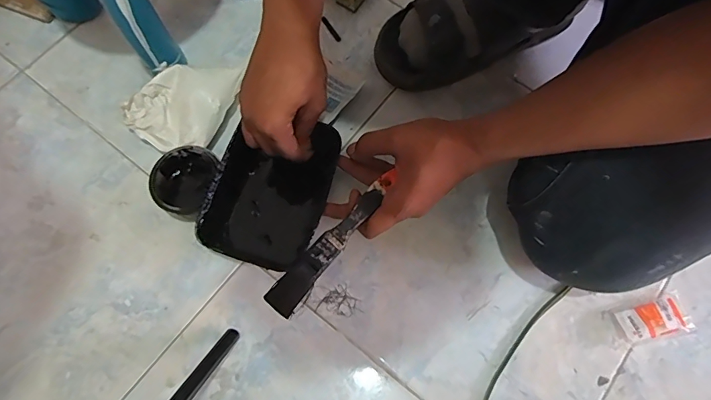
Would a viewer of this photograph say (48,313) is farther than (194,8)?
No

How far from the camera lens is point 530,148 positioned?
374 mm

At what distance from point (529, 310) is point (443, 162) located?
217 mm

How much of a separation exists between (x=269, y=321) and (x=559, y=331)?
31.6 centimetres

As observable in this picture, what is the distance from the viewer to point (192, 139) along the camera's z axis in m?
0.509

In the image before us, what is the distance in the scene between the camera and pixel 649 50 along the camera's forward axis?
309mm

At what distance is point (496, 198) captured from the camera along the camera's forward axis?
0.529 m

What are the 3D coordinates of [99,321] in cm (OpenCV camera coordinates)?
(-27.6, 13.0, 47.5)

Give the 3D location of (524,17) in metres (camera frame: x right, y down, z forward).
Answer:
(0.205, -0.222, 0.535)

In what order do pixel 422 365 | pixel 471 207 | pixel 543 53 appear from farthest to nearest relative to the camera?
pixel 543 53 > pixel 471 207 > pixel 422 365

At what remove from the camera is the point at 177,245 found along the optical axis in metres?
0.500

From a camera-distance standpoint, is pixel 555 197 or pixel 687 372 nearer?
pixel 555 197

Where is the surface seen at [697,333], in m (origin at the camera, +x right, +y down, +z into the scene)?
(0.378, 0.148, 0.488)

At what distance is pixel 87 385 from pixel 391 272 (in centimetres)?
33.8

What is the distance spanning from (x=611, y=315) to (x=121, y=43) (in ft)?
2.240

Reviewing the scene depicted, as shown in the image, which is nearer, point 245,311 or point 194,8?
point 245,311

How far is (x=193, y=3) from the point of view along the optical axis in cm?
61.2

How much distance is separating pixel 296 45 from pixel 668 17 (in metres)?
0.282

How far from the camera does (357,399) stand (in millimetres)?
458

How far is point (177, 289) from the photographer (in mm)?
487

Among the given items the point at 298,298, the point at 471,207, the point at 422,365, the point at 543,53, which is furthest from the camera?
the point at 543,53

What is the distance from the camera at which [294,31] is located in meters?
0.383

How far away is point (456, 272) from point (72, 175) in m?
0.465
